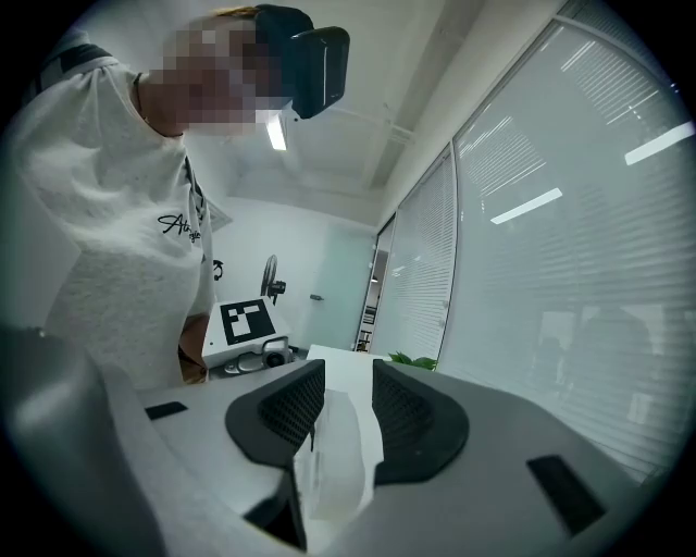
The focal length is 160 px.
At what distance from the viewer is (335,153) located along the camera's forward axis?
2.37 meters

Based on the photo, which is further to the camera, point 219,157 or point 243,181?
point 243,181

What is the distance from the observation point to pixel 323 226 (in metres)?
2.74

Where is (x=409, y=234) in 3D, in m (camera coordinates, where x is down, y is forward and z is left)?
(-0.412, 1.408, -0.525)

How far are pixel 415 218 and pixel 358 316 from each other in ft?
5.73

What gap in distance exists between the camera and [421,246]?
3.734 ft

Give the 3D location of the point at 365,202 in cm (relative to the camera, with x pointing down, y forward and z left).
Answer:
(-142.1, 285.7, -27.3)

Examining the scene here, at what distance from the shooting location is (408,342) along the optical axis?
1.00 metres

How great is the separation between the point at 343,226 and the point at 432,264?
2091mm

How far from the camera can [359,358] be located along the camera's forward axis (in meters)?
0.83

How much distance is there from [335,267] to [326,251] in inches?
11.72

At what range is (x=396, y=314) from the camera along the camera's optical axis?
129.6 centimetres

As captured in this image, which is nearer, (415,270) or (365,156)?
(415,270)

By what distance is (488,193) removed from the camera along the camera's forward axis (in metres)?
0.57

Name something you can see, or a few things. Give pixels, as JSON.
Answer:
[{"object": "clear lid", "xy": [332, 462]}]

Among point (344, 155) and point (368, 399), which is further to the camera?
point (344, 155)

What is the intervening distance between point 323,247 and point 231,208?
206.1cm

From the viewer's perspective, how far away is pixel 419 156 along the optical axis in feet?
4.66
